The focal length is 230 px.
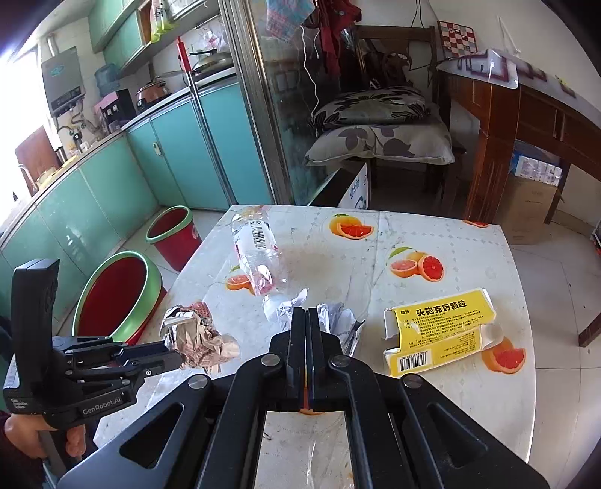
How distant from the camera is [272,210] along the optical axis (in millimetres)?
434

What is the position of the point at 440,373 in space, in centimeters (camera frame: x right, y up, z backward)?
(14.5, -12.4, -18.6)

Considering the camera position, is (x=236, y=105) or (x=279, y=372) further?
(x=236, y=105)

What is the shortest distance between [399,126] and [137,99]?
1.682 m

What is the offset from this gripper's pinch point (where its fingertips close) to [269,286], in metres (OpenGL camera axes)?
(-0.039, -0.001, -0.141)

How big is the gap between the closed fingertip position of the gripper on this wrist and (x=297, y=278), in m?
0.182

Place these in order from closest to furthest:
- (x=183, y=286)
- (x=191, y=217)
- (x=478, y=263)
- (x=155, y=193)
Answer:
(x=478, y=263) < (x=183, y=286) < (x=191, y=217) < (x=155, y=193)

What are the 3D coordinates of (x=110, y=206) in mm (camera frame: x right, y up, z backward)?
(-1334, 335, -1191)

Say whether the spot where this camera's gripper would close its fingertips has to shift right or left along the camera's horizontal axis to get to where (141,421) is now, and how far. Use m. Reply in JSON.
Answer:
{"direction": "left", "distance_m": 0.046}

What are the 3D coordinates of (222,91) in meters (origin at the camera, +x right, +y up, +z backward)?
(-0.315, 0.650, -0.725)

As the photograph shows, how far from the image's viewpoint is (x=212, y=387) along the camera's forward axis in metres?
0.064

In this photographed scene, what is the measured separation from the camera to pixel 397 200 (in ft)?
3.570

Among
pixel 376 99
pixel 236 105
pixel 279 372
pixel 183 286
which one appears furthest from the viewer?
pixel 236 105

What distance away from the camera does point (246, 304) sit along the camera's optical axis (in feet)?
0.971

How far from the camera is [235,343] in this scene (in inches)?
7.26

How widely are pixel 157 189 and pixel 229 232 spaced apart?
4.706 feet

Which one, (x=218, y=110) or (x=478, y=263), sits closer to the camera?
(x=478, y=263)

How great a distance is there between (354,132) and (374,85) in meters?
0.503

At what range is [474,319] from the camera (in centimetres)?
16.8

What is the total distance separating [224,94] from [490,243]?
0.980 meters

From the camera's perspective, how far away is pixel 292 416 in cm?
18.8

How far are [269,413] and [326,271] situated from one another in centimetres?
19.3

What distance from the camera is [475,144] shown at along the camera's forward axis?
0.853 m

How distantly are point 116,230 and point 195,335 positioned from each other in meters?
1.680

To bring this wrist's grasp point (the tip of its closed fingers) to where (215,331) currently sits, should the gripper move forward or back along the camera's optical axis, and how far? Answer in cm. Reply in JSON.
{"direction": "forward", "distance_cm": 5.4}

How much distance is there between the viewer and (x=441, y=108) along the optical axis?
2.612 feet

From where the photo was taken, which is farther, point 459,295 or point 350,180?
point 350,180
